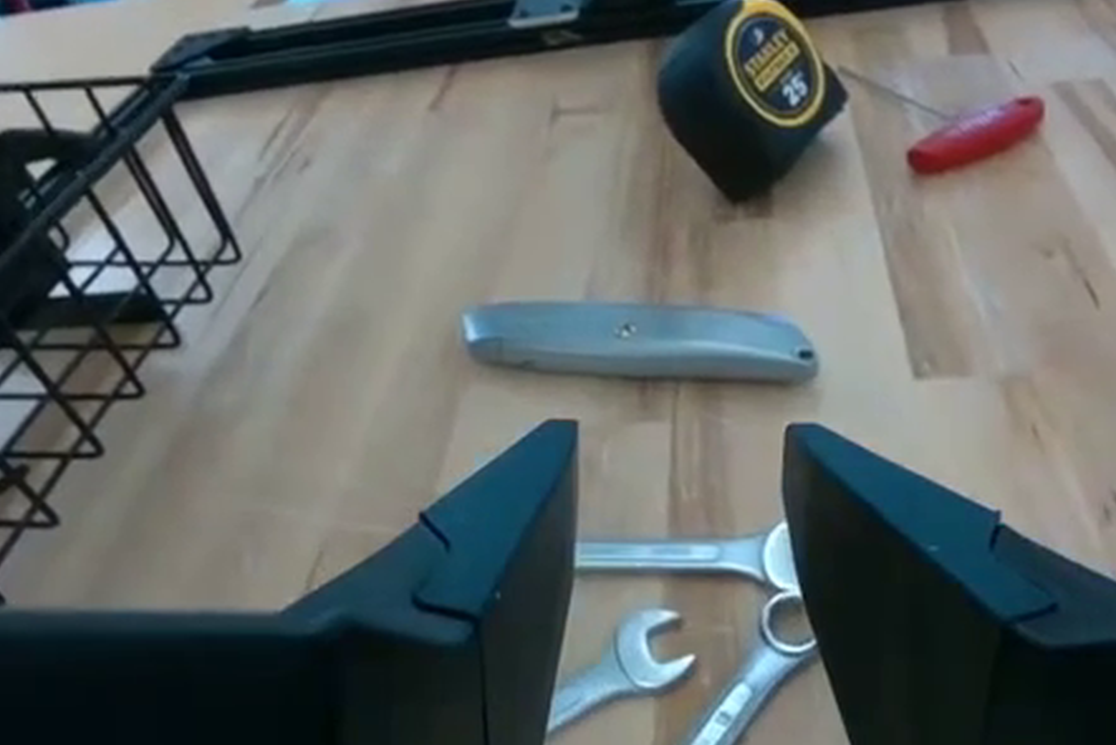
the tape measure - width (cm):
8.2
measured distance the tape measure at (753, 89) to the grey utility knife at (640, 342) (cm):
13.6
